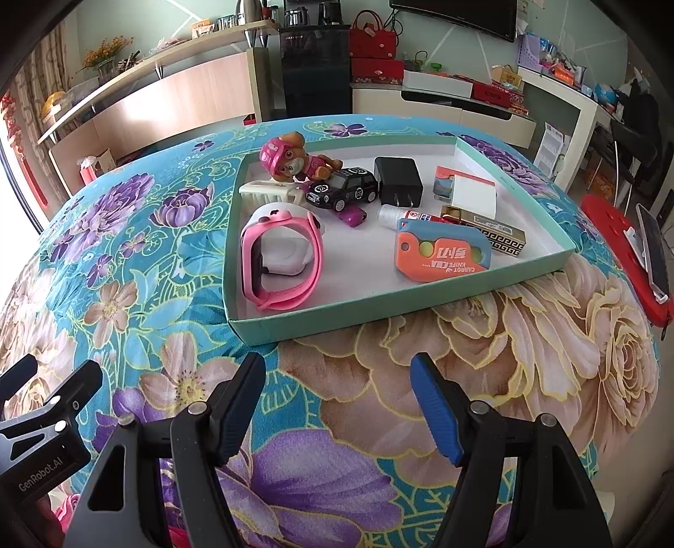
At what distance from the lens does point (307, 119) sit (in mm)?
394

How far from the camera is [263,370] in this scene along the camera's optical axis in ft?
0.355

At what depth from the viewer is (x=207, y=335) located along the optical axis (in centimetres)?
15.8

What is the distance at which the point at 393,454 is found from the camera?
0.112 meters

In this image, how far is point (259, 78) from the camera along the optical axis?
0.764m

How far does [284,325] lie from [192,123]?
1609 millimetres

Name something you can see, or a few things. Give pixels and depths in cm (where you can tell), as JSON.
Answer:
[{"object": "gold patterned box", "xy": [488, 229]}, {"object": "white box", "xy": [470, 194], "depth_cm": 19.6}, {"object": "pink watch", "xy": [279, 261], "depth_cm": 18.5}, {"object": "little glue bottle", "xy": [400, 215]}, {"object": "flowered blanket", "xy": [484, 337], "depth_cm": 14.8}, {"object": "black charger", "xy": [398, 179], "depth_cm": 21.4}]

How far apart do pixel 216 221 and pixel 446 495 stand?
11.28 inches

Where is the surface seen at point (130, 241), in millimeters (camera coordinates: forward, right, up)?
(227, -239, 56)

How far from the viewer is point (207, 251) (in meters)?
0.206

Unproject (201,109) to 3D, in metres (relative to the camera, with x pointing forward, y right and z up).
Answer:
(1.054, -0.763, 1.027)

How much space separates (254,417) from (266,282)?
94 mm

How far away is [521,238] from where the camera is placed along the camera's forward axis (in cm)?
17.6

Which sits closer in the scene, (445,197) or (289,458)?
(289,458)

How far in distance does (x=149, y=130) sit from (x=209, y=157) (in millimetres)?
1416

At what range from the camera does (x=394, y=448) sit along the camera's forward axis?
114mm

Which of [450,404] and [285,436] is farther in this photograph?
[285,436]

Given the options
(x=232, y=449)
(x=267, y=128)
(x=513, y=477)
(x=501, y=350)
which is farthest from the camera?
(x=267, y=128)
